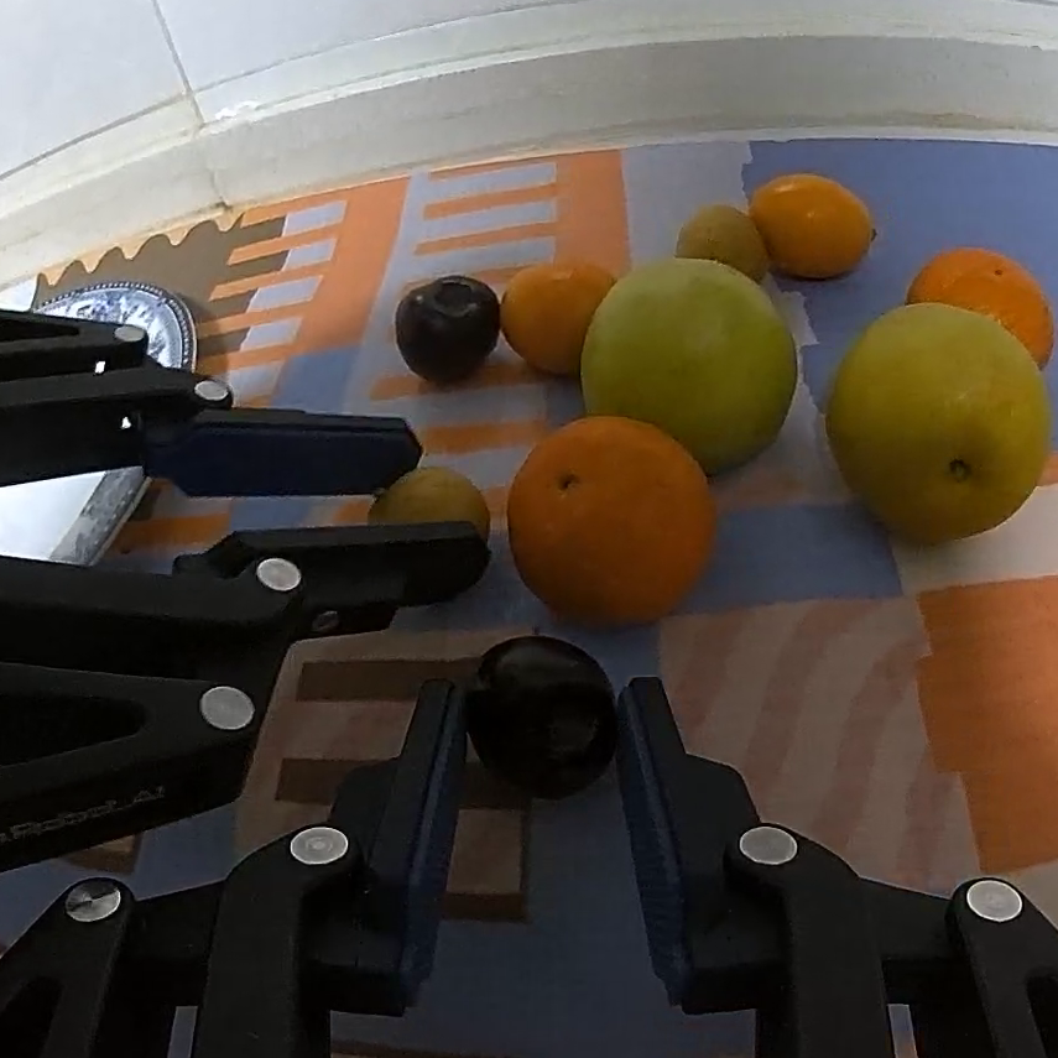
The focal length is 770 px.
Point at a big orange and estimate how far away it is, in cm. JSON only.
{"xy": [609, 517], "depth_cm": 13.6}
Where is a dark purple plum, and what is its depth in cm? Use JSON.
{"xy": [540, 714], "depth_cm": 11.8}
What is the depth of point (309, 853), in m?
0.074
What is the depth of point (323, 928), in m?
0.068
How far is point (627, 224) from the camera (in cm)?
25.4
